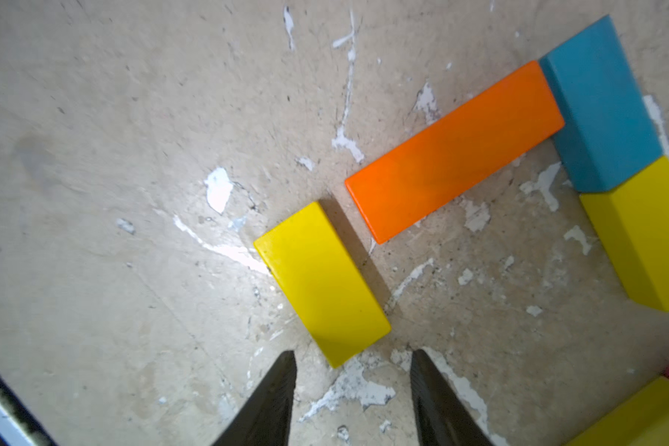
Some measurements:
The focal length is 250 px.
In the photo, the yellow block at <644, 231> is found to the right of the gripper.
Measured left/right from the fingertips, the teal block at <598, 108> sits 10 centimetres right.
Straight-line range from the fingertips to the long orange block at <456, 150>: 9 centimetres.
In the end effector frame, the vertical misalignment between the approach axis and the yellow block at <644, 231> is 4 centimetres up.
Measured from the camera, the yellow block at <644, 231> is 11 centimetres away.
